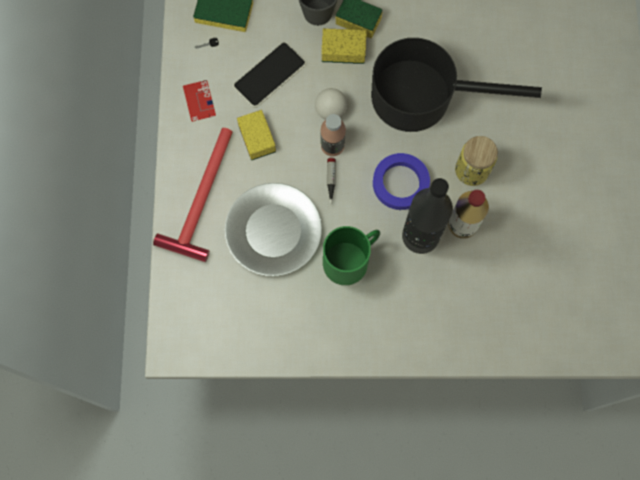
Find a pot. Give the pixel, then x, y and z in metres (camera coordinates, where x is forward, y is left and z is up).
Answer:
(424, 84), at (1.876, -0.220, 0.327)

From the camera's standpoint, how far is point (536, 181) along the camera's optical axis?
71.69 inches

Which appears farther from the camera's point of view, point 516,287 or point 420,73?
point 420,73

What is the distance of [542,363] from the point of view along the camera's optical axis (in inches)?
67.71

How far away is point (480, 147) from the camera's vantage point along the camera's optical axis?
1724mm

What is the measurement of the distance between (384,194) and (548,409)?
888 mm

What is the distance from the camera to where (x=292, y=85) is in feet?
6.168

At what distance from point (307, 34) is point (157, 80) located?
80.2 centimetres

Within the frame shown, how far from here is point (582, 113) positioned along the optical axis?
6.108ft

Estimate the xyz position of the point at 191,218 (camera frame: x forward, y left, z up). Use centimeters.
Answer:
(177.4, 25.6, 4.3)

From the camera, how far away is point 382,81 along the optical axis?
1878 mm

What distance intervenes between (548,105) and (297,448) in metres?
1.070

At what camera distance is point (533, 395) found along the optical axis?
2333 millimetres

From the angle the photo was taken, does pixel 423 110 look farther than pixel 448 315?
Yes

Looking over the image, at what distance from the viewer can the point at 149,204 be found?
2477mm

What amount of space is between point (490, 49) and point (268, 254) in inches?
25.63

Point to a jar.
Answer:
(476, 160)

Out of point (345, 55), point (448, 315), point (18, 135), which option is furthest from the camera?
point (345, 55)

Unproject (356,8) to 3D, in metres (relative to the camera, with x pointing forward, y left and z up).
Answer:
(1.885, -0.077, 0.490)
